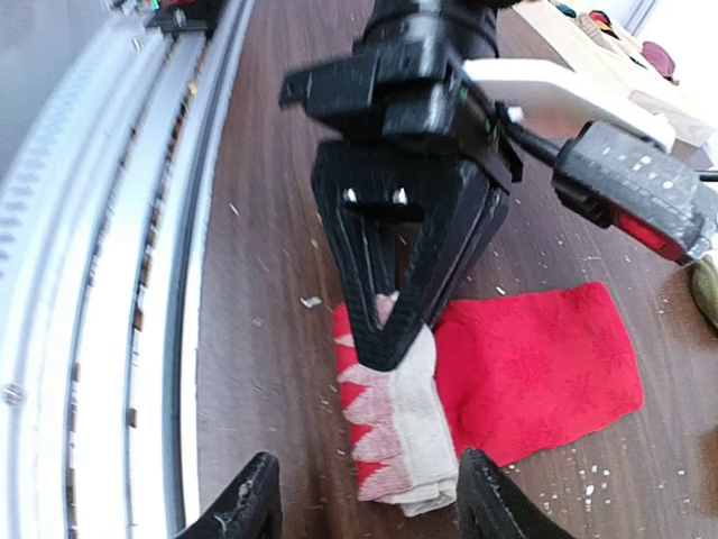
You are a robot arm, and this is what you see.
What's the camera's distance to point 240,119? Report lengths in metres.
Depth: 0.224 m.
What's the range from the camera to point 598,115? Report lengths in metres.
Around 0.095 m.
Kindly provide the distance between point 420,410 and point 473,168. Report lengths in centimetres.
I'd say 8.1 cm.
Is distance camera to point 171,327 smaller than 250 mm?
yep
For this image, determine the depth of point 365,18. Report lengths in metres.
It's roughly 0.338 m from the lens.
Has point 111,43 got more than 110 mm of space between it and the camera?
yep
